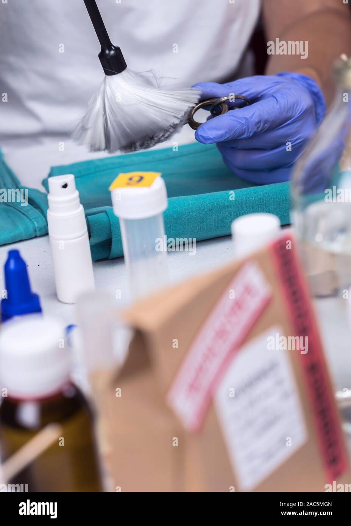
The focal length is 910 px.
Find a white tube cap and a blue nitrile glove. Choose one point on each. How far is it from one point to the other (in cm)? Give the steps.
White tube cap: pixel (140, 201), depth ≈ 59.1 cm
Blue nitrile glove: pixel (264, 124), depth ≈ 84.4 cm
Difference in the image plane ≈ 13.8 cm
Depth difference = 84.4 − 59.1 = 25.3 cm
Straight-line distance = √(difference in the image plane² + depth difference²) = √(13.8² + 25.3²) = 28.8 cm
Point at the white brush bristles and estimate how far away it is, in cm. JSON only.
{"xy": [133, 113], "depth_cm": 81.1}
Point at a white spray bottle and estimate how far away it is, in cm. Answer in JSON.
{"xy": [68, 240], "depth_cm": 71.5}
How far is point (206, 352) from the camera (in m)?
0.496
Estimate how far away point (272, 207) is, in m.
0.813
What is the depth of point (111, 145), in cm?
81.4
